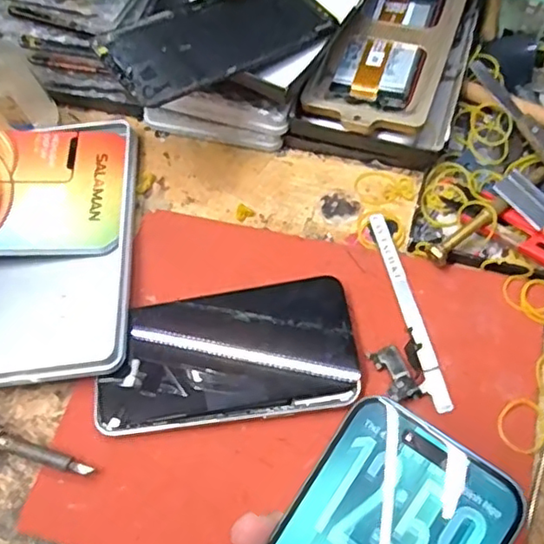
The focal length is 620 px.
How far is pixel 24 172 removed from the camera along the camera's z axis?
1.323 ft

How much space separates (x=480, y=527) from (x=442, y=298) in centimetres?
17.4

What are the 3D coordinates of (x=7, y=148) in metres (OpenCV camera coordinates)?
(-0.172, -0.080, 0.412)

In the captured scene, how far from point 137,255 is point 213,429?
0.12 meters

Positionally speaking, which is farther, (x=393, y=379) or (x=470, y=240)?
(x=470, y=240)

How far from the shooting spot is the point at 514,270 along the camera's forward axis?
0.36m

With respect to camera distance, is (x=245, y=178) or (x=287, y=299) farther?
(x=245, y=178)

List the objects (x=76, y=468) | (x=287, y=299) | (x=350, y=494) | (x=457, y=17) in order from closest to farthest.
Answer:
(x=350, y=494) → (x=76, y=468) → (x=287, y=299) → (x=457, y=17)

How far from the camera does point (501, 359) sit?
0.34m

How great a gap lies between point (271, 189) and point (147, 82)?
0.10 meters

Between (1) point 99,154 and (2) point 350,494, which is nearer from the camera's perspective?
(2) point 350,494

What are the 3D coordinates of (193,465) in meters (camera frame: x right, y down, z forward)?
(-0.042, 0.104, 0.329)

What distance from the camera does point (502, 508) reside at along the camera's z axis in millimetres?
205

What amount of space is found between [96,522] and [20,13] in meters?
0.30

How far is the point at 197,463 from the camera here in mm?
330

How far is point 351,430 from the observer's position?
23.2 cm

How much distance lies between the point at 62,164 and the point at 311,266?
0.18 metres

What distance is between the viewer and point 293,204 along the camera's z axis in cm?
40.5

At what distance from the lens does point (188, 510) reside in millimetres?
322

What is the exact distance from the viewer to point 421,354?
346 millimetres

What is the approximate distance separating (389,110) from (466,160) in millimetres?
63

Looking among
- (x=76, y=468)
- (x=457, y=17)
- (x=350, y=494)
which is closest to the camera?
(x=350, y=494)

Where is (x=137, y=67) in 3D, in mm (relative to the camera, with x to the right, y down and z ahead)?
(-75, -115, 353)
